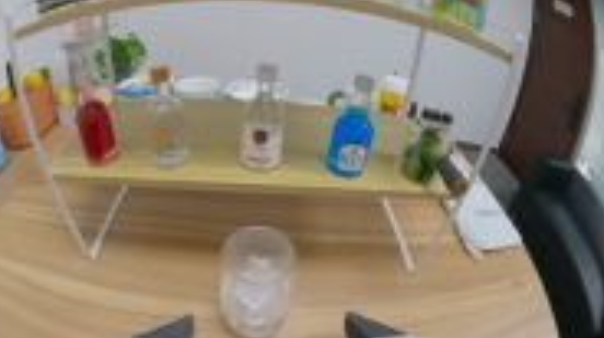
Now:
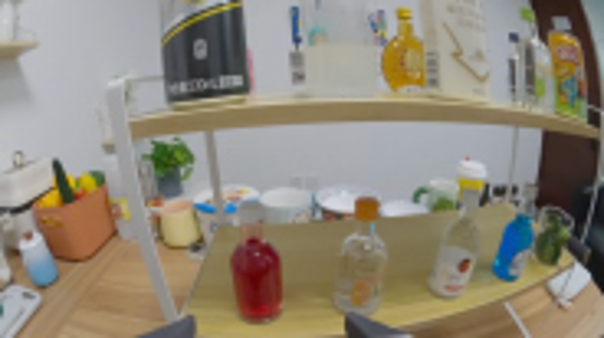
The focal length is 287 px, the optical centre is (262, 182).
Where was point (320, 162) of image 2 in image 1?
[275, 64]
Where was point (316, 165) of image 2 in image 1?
hidden
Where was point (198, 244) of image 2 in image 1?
hidden
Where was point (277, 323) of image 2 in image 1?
[109, 166]
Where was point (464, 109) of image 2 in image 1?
out of view
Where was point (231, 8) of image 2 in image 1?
out of view
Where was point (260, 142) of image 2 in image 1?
[218, 40]
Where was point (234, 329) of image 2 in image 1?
[81, 170]
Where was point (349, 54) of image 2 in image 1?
out of view
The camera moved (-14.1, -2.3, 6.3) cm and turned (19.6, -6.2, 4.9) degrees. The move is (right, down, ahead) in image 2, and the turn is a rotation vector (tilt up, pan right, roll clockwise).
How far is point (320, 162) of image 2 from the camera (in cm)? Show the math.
Same point in image 1: (275, 64)
Lens distortion: too large to triangulate
Depth ≈ 201.0 cm
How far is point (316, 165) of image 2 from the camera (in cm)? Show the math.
Same point in image 1: hidden, so can't triangulate
Depth ≈ 202.0 cm
